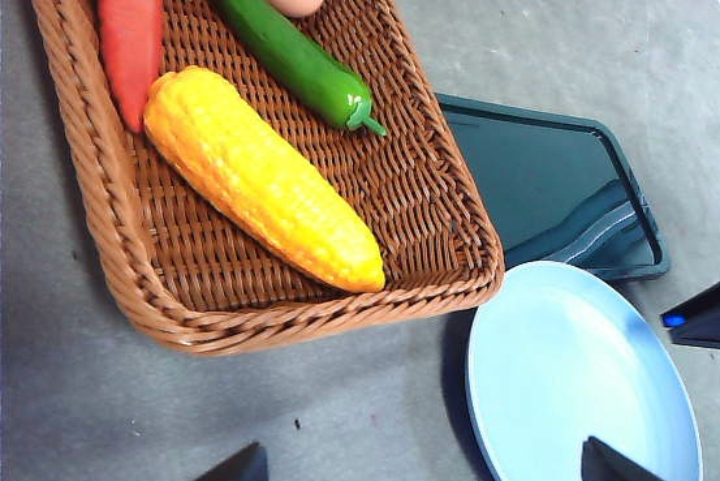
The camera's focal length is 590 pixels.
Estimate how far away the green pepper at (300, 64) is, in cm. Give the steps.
Physical size: about 3.2 cm
Edges: (284, 85), (318, 44)
Apparent size = sqrt((318 - 284)^2 + (85 - 44)^2) = 53 px
Depth = focal length * physical size / apparent size = 590 * 3.2 / 53 = 35.6 cm
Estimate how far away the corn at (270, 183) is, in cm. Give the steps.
Physical size: about 4.6 cm
Edges: (233, 221), (300, 154)
Apparent size = sqrt((300 - 233)^2 + (221 - 154)^2) = 95 px
Depth = focal length * physical size / apparent size = 590 * 4.6 / 95 = 28.6 cm
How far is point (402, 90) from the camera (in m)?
0.359
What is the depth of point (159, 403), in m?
0.263
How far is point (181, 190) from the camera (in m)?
0.298
